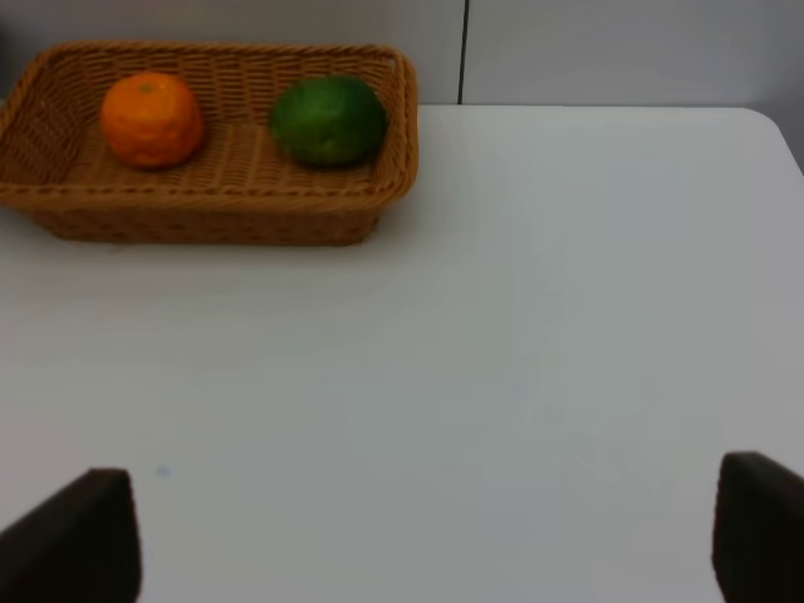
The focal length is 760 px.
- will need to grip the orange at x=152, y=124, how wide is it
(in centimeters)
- Something like 7 cm.
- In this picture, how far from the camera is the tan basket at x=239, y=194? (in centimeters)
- Estimated at 49 cm.
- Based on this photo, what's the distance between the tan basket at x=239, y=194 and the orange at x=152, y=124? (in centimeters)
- They're about 12 cm apart.
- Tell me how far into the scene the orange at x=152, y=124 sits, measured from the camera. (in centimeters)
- Approximately 56 cm.
